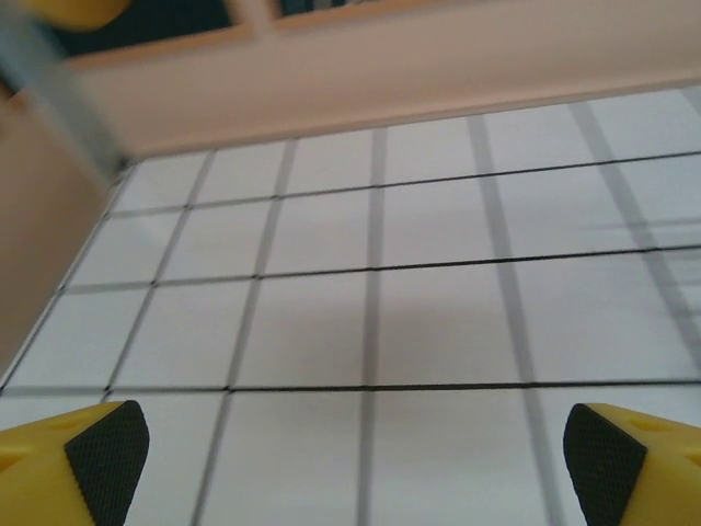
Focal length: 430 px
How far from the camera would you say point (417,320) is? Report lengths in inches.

About 12.1 in from the camera.

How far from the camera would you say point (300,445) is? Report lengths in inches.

About 10.6 in from the camera.

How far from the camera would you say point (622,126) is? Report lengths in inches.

About 15.6 in from the camera.

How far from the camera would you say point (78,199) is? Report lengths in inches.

About 20.5 in from the camera.

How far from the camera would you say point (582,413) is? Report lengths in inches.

About 3.4 in from the camera.

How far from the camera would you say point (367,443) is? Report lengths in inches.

About 10.3 in from the camera.

